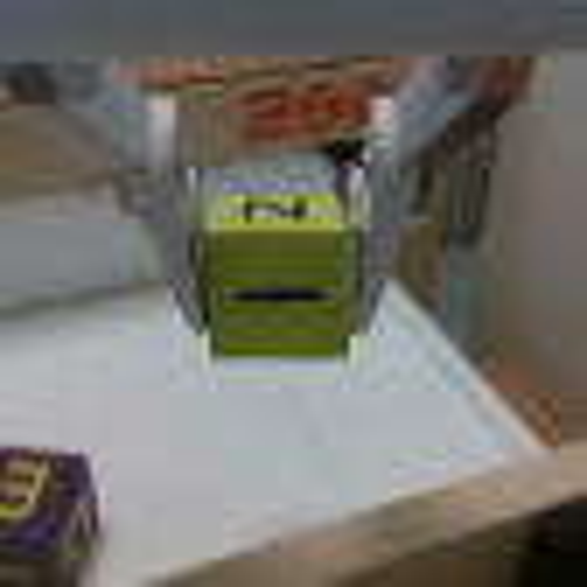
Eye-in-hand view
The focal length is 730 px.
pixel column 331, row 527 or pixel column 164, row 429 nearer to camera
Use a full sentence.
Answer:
Pixel column 331, row 527 and pixel column 164, row 429 differ in depth, and the closer of them is pixel column 331, row 527.
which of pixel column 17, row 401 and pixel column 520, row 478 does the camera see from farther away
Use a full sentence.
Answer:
In this photo, of pixel column 17, row 401 and pixel column 520, row 478, the more distant one is pixel column 17, row 401.
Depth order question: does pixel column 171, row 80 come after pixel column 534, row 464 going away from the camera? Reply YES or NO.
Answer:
YES
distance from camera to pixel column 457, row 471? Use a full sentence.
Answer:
The camera's distance to pixel column 457, row 471 comes out to 28.5 cm.
